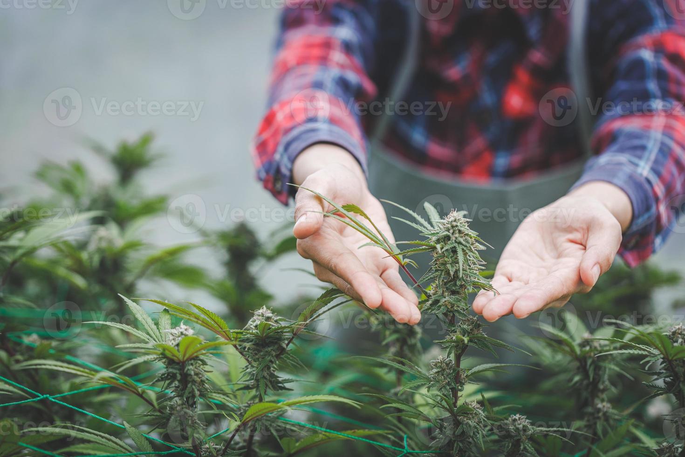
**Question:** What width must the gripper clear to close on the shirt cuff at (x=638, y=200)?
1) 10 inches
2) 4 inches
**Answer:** 2) 4 inches

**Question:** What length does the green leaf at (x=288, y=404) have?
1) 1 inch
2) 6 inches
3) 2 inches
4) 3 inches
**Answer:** 4) 3 inches

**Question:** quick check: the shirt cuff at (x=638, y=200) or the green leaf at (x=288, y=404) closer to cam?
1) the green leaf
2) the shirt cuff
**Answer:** 1) the green leaf

